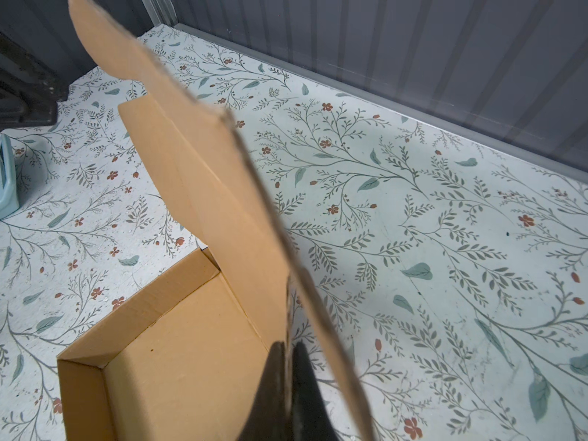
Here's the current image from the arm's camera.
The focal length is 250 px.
What depth would a depth sensor at the camera report for pixel column 392, row 288 in cm?
Answer:
27.2
At what distance from the camera does the tray located at column 178, row 363 appear in cm?
Answer:
25.1
Of pixel column 90, row 268 and pixel column 404, row 386, which has the smaller depth?
Answer:
pixel column 404, row 386
Compare pixel column 386, row 280 with pixel column 290, row 153: which one is closer to the camera?
Answer:
pixel column 386, row 280
I'd like the distance from the camera to pixel column 34, row 298. In cm, please.
Answer:
30.3
Give the depth of pixel column 279, row 176 relative to the camera. In cm, please.
Answer:
35.2
